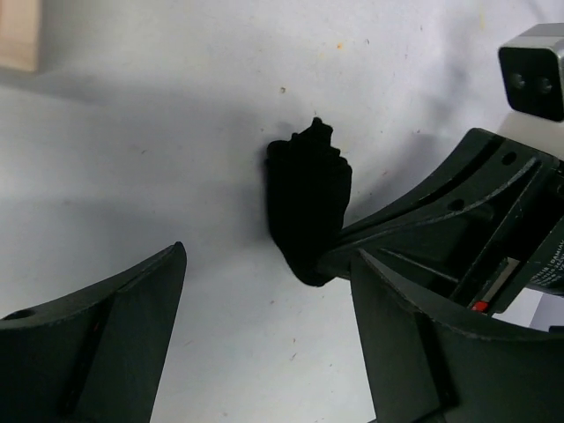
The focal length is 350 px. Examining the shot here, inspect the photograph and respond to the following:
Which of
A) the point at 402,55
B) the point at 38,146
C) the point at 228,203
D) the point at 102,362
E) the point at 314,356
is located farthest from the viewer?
the point at 314,356

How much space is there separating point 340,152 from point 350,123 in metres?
0.02

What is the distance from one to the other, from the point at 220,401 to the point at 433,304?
0.18 metres

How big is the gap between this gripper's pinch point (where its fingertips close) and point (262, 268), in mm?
58

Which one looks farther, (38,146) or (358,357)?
(358,357)

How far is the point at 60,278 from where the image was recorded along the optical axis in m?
0.14

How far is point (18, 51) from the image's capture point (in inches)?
3.06

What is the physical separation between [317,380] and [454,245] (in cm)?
15.7

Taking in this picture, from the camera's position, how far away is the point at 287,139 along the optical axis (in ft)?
0.62

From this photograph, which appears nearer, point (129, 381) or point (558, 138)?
point (129, 381)

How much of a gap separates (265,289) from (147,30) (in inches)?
5.84

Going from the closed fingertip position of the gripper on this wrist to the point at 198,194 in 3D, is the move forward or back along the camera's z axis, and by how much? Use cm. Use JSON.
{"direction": "forward", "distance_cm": 1.9}

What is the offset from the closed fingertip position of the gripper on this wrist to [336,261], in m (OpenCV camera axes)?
(0.037, 0.009, 0.045)

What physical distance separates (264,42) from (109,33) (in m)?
0.07

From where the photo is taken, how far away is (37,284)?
140 millimetres

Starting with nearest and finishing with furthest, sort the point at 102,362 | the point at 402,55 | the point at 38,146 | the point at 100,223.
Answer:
the point at 102,362 → the point at 38,146 → the point at 100,223 → the point at 402,55

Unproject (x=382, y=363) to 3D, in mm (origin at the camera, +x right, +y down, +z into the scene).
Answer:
(31, 45, 103)

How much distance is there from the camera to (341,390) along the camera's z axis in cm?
29.9

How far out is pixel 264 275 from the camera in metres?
0.21

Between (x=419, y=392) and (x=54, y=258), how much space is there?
5.57 inches

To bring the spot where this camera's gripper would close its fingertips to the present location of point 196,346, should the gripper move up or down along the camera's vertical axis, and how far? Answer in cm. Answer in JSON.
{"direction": "down", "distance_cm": 5.8}

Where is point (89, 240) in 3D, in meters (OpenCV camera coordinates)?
(-0.082, 0.011, 0.146)

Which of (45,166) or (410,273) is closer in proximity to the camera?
(45,166)

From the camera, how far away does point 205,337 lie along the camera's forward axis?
0.20 meters

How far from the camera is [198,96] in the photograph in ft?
0.51

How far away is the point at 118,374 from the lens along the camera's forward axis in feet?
0.29

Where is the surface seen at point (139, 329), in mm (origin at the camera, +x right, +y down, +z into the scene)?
(-42, 34, 102)
